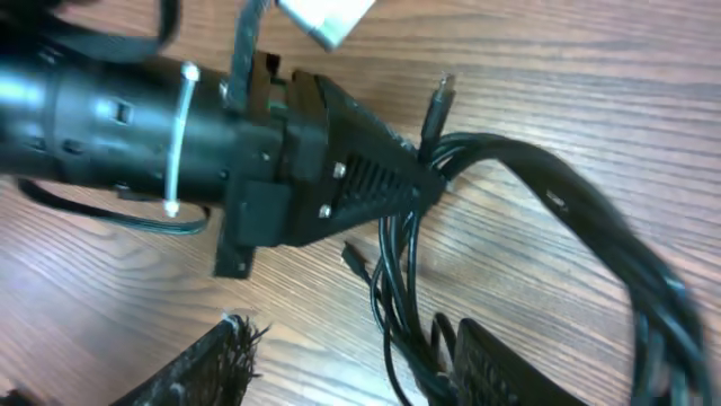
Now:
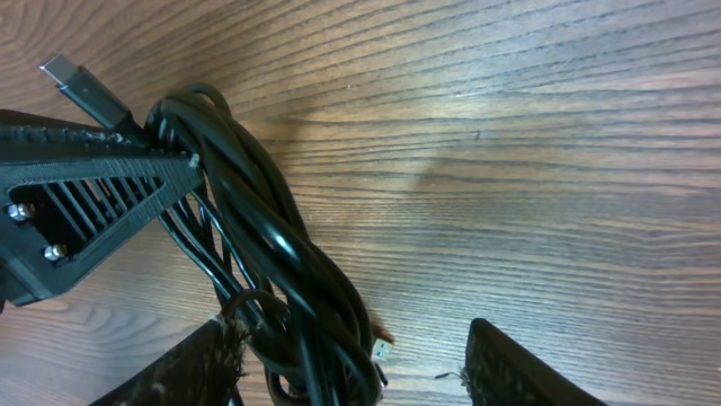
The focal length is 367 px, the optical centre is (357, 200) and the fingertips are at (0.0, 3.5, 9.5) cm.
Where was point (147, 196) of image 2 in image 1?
[399, 196]
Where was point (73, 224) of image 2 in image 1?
[342, 192]
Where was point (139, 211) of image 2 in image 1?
[391, 205]
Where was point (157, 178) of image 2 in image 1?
[417, 187]
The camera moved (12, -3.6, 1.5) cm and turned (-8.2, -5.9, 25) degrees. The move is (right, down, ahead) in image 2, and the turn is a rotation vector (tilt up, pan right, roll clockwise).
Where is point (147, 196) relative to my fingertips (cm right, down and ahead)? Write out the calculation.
In image 1: (399, 196)
Lens distortion: small
Without the rotation = (399, 196) rotated by (8.2, 5.9, -25) degrees = (420, 118)
Disparity in x = 420 − 147 = 273 px
Pixels from centre = 420 − 357 = 63 px
Depth = (focal length × move right − pixels from centre × move ahead) / disparity = (367 × 12 − 63 × 1.5) / 273 = (4404 − 94.5) / 273 = 4309.5 / 273 = 15.8 cm
Right of the camera = (x − centre x) × depth / focal length = (147 − 357) × 15.8 / 367 = -9.0 cm
Down from the camera = (y − centre y) × depth / focal length = (196 − 200) × 15.8 / 367 = -0.2 cm
From the fingertips = (right, down, depth) − fingertips = (-9.0, -0.2, 15.8) − (0.0, 3.5, 9.5) = (-9.0, -3.7, 6.3) cm
Between the fingers? no
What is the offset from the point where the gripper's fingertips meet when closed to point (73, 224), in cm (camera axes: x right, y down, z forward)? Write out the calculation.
In image 1: (342, 192)
Lens distortion: small
Without the rotation = (342, 192) rotated by (8.2, 5.9, -25) degrees = (365, 140)
Disparity in x = 365 − 73 = 292 px
Pixels from centre = 365 − 357 = 8 px
Depth = (focal length × move right − pixels from centre × move ahead) / disparity = (367 × 12 − 8 × 1.5) / 292 = (4404 − 12) / 292 = 4392 / 292 = 15.0 cm
Right of the camera ≈ -11.8 cm
Down from the camera ≈ 1.0 cm
From the fingertips = (right, down, depth) − fingertips = (-11.8, 1.0, 15.0) − (0.0, 3.5, 9.5) = (-11.8, -2.5, 5.5) cm
Between the fingers? no
